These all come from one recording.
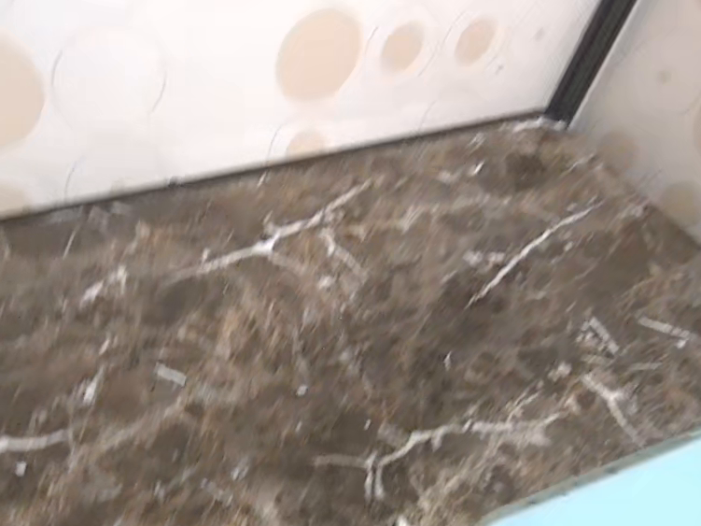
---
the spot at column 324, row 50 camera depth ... 67 cm
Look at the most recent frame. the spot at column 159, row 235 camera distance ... 57 cm
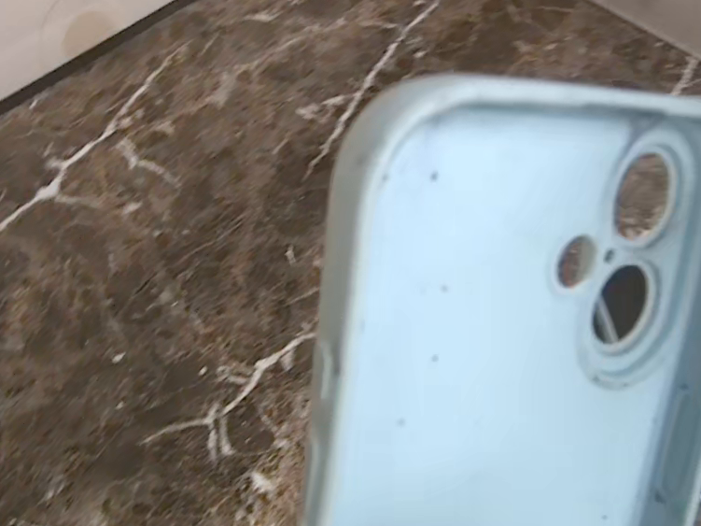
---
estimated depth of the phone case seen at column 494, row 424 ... 10 cm
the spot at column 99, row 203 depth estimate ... 46 cm
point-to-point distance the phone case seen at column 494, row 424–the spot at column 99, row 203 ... 42 cm
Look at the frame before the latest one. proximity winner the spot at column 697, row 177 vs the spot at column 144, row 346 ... the spot at column 144, row 346
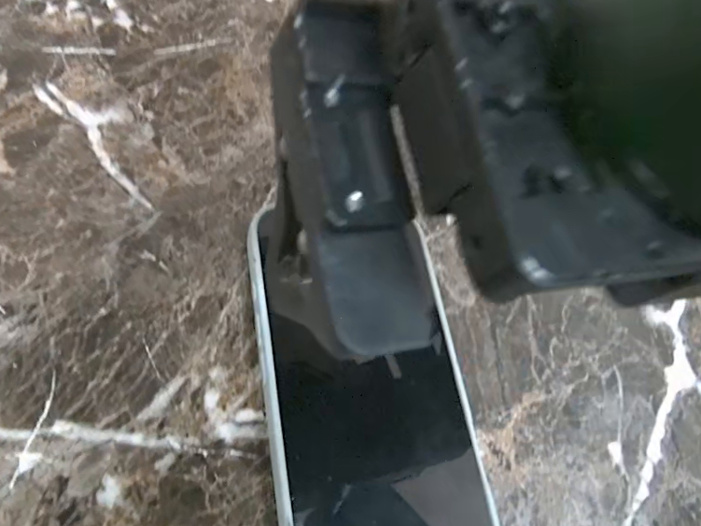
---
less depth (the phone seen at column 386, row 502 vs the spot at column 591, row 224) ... the spot at column 591, row 224
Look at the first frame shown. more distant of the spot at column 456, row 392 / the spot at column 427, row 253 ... the spot at column 427, row 253
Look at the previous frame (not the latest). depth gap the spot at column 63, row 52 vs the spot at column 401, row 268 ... 48 cm
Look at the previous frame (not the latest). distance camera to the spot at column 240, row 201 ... 47 cm
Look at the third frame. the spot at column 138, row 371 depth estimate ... 21 cm
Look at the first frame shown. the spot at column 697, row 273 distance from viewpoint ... 73 cm
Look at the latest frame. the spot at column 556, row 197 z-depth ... 11 cm
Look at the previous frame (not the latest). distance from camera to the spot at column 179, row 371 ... 40 cm
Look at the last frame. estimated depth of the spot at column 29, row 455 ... 18 cm
